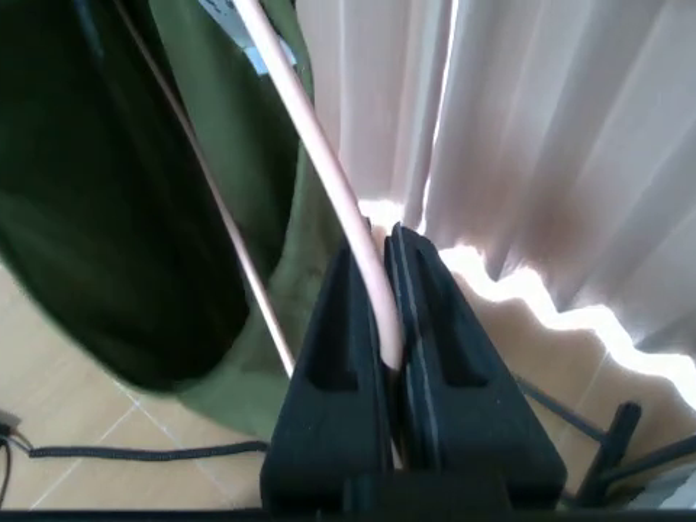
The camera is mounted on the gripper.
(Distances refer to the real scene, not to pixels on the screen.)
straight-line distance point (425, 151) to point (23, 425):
108.1 centimeters
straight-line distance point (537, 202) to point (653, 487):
52.4 centimeters
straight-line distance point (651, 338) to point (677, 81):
63.0 centimeters
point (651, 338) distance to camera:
102.2 centimeters
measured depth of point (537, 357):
106.1 centimeters
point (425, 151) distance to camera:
93.8 centimeters
